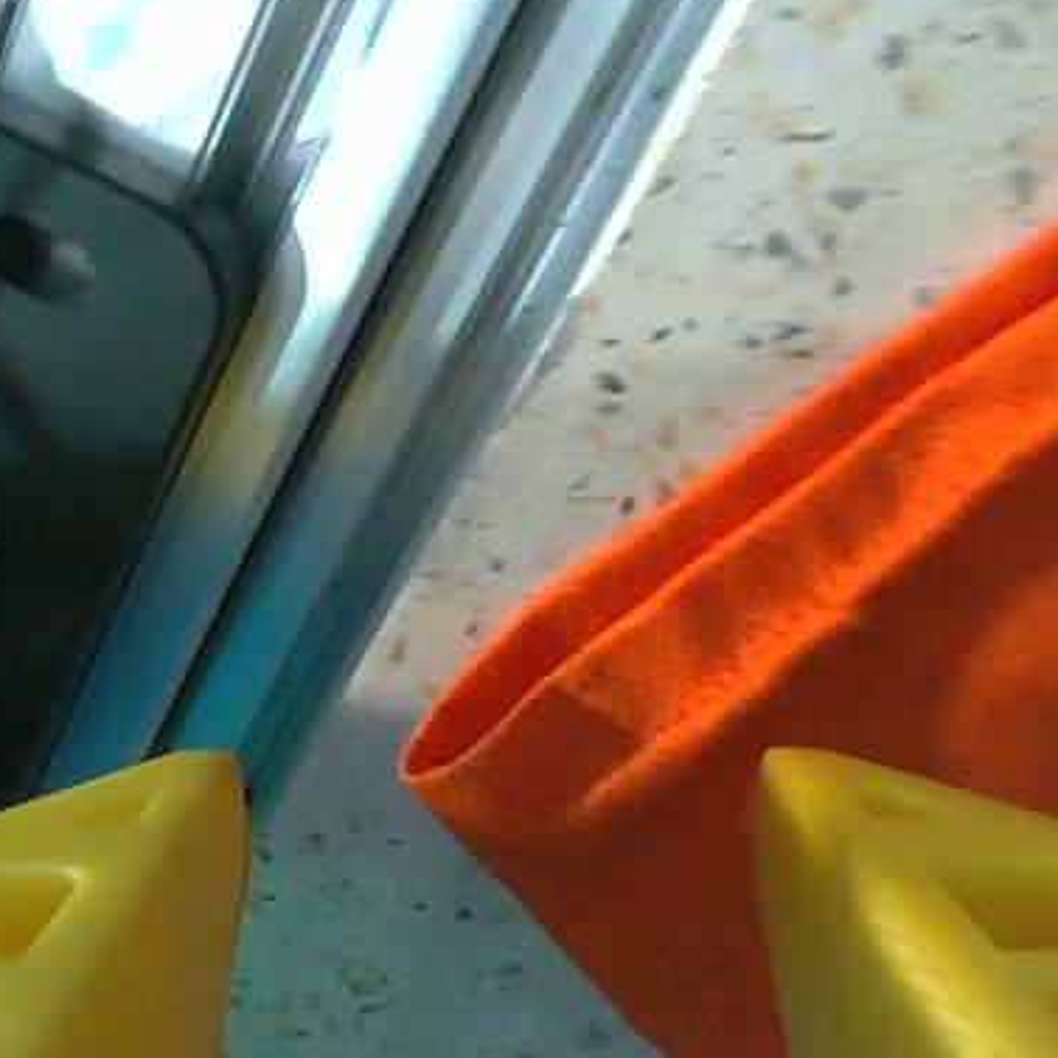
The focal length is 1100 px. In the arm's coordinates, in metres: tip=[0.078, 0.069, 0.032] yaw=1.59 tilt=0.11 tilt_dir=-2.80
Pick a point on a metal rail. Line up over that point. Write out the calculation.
Metal rail: pixel (503, 133)
Where the gripper would land: (504, 649)
Error right in the image: about 0.000 m
Error up in the image: about 0.052 m
Image right, in the arm's axes = (cos(yaw), sin(yaw)) = (cos(1.59), sin(1.59)) = (-0.019, 1.000)
Image up, in the arm's axes = (-sin(yaw), cos(yaw)) = (-1.000, -0.019)
Move = error right * image right + error up * image up = 0.000 * (-0.019, 1.000) + 0.052 * (-1.000, -0.019) = (-0.052, -0.001) m
Goal = tip + move = (0.078, 0.069) + (-0.052, -0.001) = (0.026, 0.068) m
Distance to move = sqrt((-0.052)^2 + (-0.001)^2) = 0.052 m
Lined up to begin with (within 0.02 m)? 0.052 >= 0.02, so no
